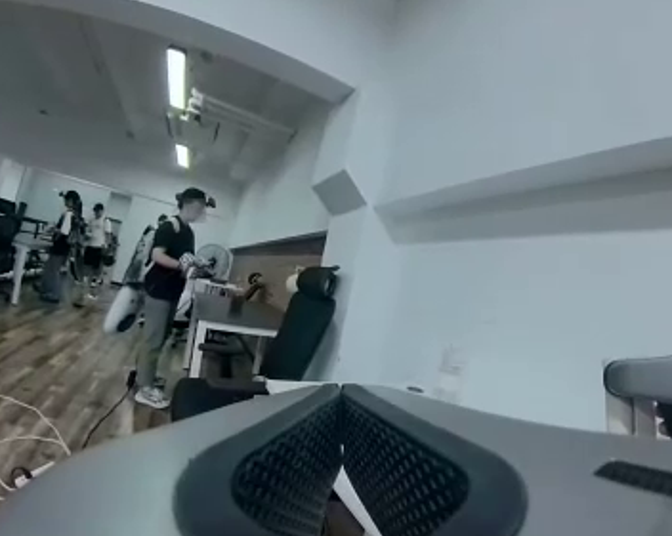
The 3D distance between point (90, 98) and point (235, 388) comes to 5.9 m.
In the real scene, point (258, 248) and point (587, 65) are separated by 4.1 m, point to point.
Going straight from point (516, 20) to point (329, 229) covers 1.3 m.
Of point (516, 20) and point (587, 65), the one in front from the camera's view is point (587, 65).
Between point (228, 88) and point (258, 248), the one that lies farther from the camera is point (258, 248).
The z-distance from the camera to point (329, 229) is 1.6 m.
Subtracting the depth of point (235, 388) from that of point (90, 98) gives 2.7 m.
